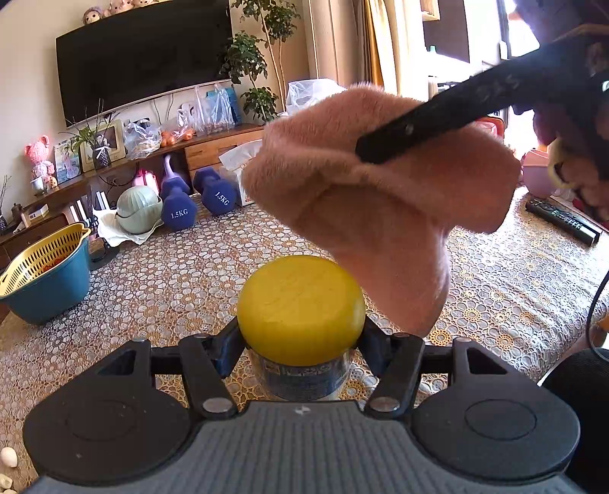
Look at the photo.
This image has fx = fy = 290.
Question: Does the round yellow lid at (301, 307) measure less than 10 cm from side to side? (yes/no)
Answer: Yes.

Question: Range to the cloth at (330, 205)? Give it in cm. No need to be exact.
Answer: 16

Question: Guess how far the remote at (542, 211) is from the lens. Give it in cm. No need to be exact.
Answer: 38

